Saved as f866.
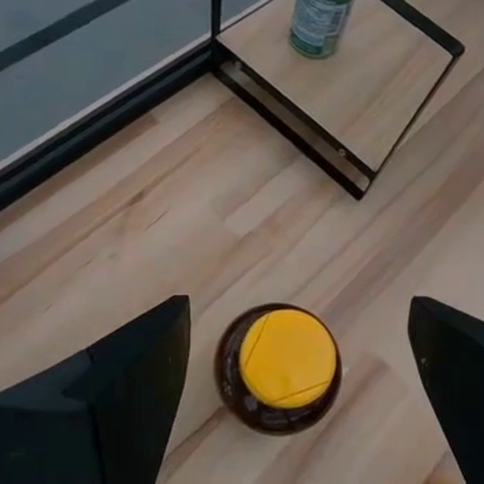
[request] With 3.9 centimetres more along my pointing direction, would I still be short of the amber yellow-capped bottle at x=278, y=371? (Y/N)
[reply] Y
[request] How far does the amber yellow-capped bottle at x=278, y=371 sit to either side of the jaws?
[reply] 0.5 centimetres to the left
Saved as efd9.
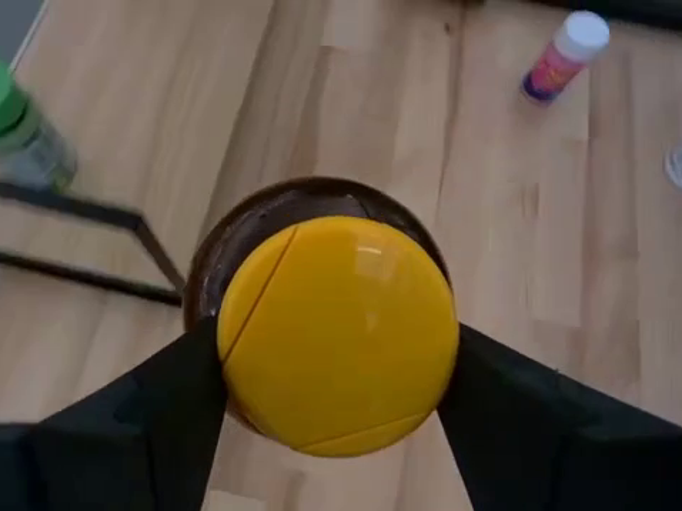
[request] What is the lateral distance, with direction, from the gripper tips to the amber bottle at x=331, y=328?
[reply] 0.3 centimetres to the left
